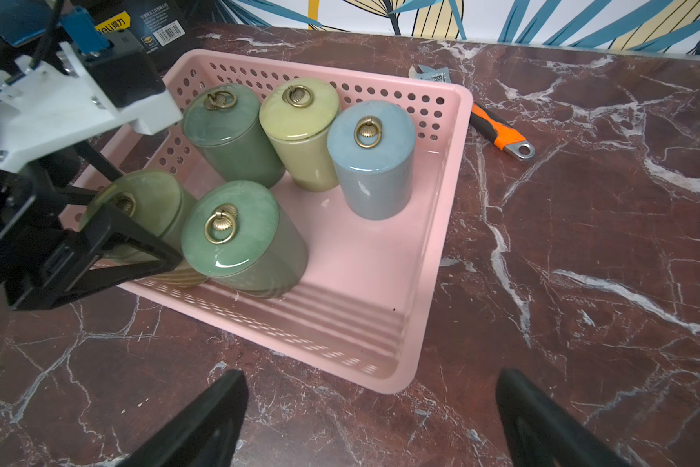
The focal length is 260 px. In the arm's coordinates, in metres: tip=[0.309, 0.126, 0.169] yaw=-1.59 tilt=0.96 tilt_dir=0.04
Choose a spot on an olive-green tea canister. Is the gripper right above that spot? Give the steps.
Olive-green tea canister: at (155, 195)
Going straight down, the gripper lands at: (379, 383)
Error right in the image ≈ -0.183 m
Error up in the image ≈ 0.125 m
Image right, in the arm's axes = (cos(yaw), sin(yaw)) = (cos(-1.59), sin(-1.59)) = (-0.019, -1.000)
Image up, in the arm's axes = (-sin(yaw), cos(yaw)) = (1.000, -0.019)
Move = error right × image right + error up × image up = -0.183 × (-0.019, -1.000) + 0.125 × (1.000, -0.019) = (0.128, 0.181) m
Goal = tip + move = (0.309, 0.126) + (0.128, 0.181) = (0.437, 0.307) m
Distance to move = √(0.128² + 0.181²) = 0.222 m
Lined up (within 0.02 m)? 0.222 ≥ 0.02, so no
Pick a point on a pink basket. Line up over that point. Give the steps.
Pink basket: at (431, 253)
Going straight down, the gripper lands at: (379, 383)
Error right in the image ≈ 0.038 m
Error up in the image ≈ 0.078 m
Image right, in the arm's axes = (cos(yaw), sin(yaw)) = (cos(-1.59), sin(-1.59)) = (-0.019, -1.000)
Image up, in the arm's axes = (-sin(yaw), cos(yaw)) = (1.000, -0.019)
Move = error right × image right + error up × image up = 0.038 × (-0.019, -1.000) + 0.078 × (1.000, -0.019) = (0.077, -0.039) m
Goal = tip + move = (0.309, 0.126) + (0.077, -0.039) = (0.386, 0.087) m
Distance to move = √(0.077² + (-0.039)²) = 0.086 m
Lined up before the move (within 0.02 m)? 0.086 ≥ 0.02, so no
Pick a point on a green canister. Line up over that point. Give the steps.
Green canister: at (230, 234)
Going straight down, the gripper lands at: (379, 383)
Error right in the image ≈ -0.110 m
Error up in the image ≈ 0.090 m
Image right, in the arm's axes = (cos(yaw), sin(yaw)) = (cos(-1.59), sin(-1.59)) = (-0.019, -1.000)
Image up, in the arm's axes = (-sin(yaw), cos(yaw)) = (1.000, -0.019)
Move = error right × image right + error up × image up = -0.110 × (-0.019, -1.000) + 0.090 × (1.000, -0.019) = (0.092, 0.108) m
Goal = tip + move = (0.309, 0.126) + (0.092, 0.108) = (0.401, 0.234) m
Distance to move = √(0.092² + 0.108²) = 0.142 m
Lined up before the move (within 0.02 m)? 0.142 ≥ 0.02, so no
